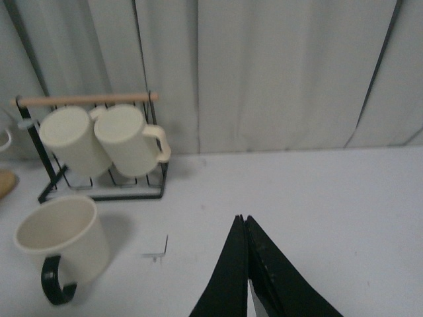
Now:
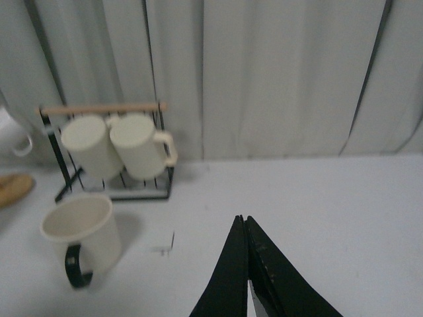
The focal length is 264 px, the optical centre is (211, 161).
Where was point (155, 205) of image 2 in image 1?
[147, 205]
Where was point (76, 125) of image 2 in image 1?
[57, 118]
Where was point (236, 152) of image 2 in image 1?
[234, 145]
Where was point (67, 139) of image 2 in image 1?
[46, 134]
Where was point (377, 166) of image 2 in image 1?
[384, 159]
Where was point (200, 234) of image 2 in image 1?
[196, 237]
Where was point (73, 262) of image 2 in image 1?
[50, 277]
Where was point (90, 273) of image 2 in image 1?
[73, 285]
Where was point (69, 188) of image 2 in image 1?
[54, 187]
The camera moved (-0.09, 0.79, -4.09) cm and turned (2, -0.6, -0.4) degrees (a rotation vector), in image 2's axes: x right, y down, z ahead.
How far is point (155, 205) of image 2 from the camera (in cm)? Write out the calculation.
Same point in image 1: (147, 205)
Lens distortion: small
With the camera's turn undone = (147, 205) rotated by (-2, 0.6, 0.4) degrees = (149, 214)
Parallax in y = 214 - 205 = 9 px, too small to triangulate
Depth by eye ≈ 49.8 cm
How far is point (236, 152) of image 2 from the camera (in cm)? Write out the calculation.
Same point in image 1: (234, 145)
Lens distortion: small
With the camera's turn undone = (234, 145) rotated by (-2, 0.6, 0.4) degrees = (237, 154)
Parallax in y = 154 - 152 = 2 px, too small to triangulate
Depth by eye ≈ 63.3 cm
